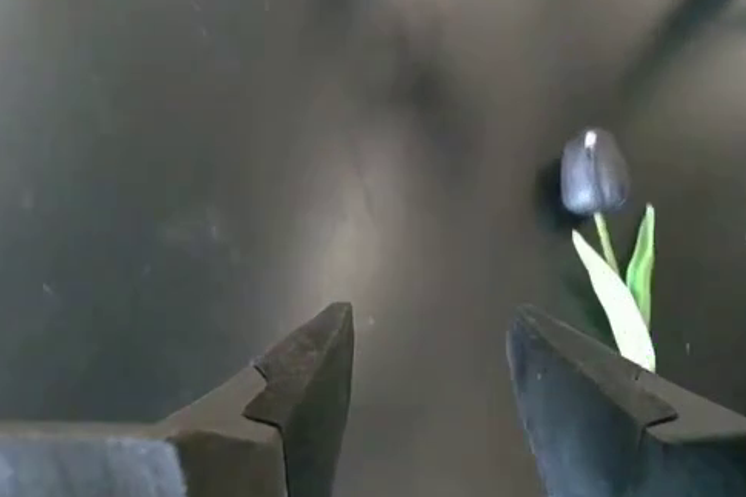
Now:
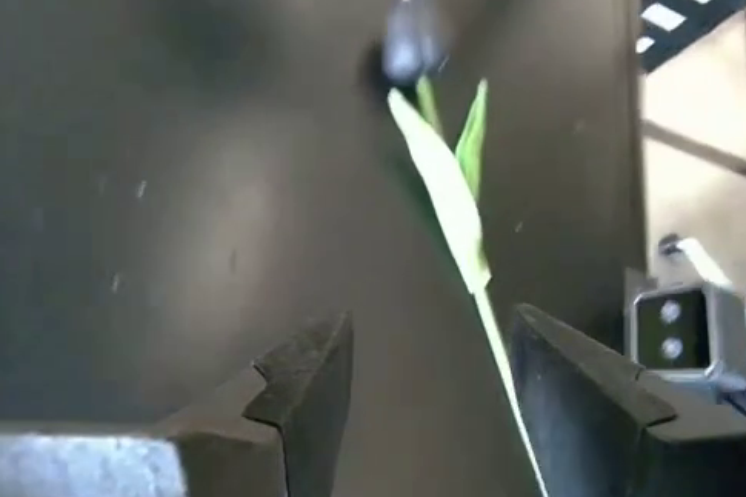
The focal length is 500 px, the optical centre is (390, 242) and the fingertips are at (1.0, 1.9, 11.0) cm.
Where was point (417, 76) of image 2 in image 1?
[595, 210]
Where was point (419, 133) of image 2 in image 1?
[599, 270]
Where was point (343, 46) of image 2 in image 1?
[519, 166]
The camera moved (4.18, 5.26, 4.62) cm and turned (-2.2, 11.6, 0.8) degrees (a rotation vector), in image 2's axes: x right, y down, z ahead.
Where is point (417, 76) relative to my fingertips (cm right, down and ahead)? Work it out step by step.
Same point in image 1: (595, 210)
Lens distortion: small
Without the rotation = (595, 210) rotated by (2.2, -11.6, -0.8) degrees = (484, 191)
Shift in y = 191 - 76 = 115 px
Pixels from centre = 191 - 242 = -51 px
Depth = (focal length · move down - pixels from centre · move ahead) / shift = (500 · 5.26 - (-51) · 4.62) / 115 = (2630 - (-235.62)) / 115 = 2865.62 / 115 = 24.9 cm
Right of the camera = (x - centre x) · depth / focal length = (417 - 390) · 24.9 / 500 = 1.3 cm
Down from the camera = (y - centre y) · depth / focal length = (76 - 242) · 24.9 / 500 = -8.3 cm
Offset = (right, down, depth) - fingertips = (1.3, -8.3, 24.9) - (1.0, 1.9, 11.0) = (0.3, -10.2, 13.9) cm
Between the fingers? no
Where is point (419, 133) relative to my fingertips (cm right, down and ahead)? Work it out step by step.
Same point in image 1: (599, 270)
Lens distortion: small
Without the rotation = (599, 270) rotated by (2.2, -11.6, -0.8) degrees = (488, 248)
Shift in y = 248 - 133 = 115 px
Pixels from centre = 248 - 242 = 6 px
Depth = (focal length · move down - pixels from centre · move ahead) / shift = (500 · 5.26 - 6 · 4.62) / 115 = (2630 - 27.72) / 115 = 2602.28 / 115 = 22.6 cm
Right of the camera = (x - centre x) · depth / focal length = (419 - 390) · 22.6 / 500 = 1.3 cm
Down from the camera = (y - centre y) · depth / focal length = (133 - 242) · 22.6 / 500 = -4.9 cm
Offset = (right, down, depth) - fingertips = (1.3, -4.9, 22.6) - (1.0, 1.9, 11.0) = (0.3, -6.8, 11.6) cm
Between the fingers? no
